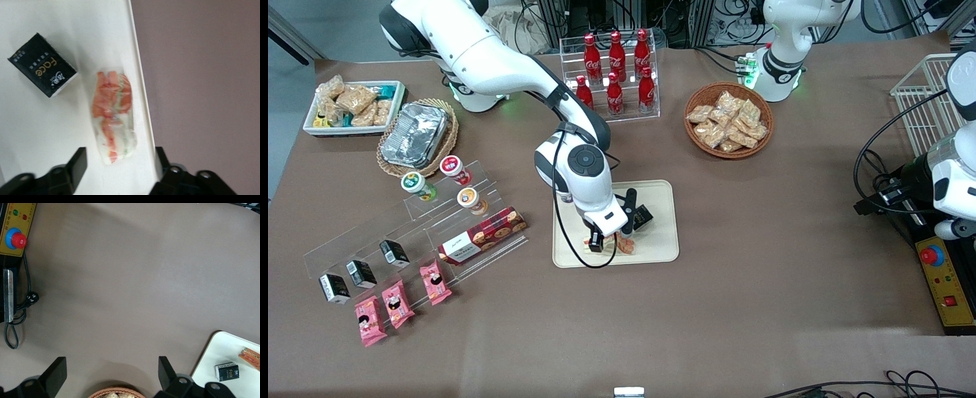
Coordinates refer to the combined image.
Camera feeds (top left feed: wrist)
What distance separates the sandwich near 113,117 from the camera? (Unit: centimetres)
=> 22.8
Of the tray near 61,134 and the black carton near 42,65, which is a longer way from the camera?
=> tray
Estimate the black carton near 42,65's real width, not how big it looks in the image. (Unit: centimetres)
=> 5.2
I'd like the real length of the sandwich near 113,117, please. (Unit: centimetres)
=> 14.3
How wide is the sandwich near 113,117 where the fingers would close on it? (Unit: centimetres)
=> 6.2
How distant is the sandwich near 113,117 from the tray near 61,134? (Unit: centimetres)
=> 9.5
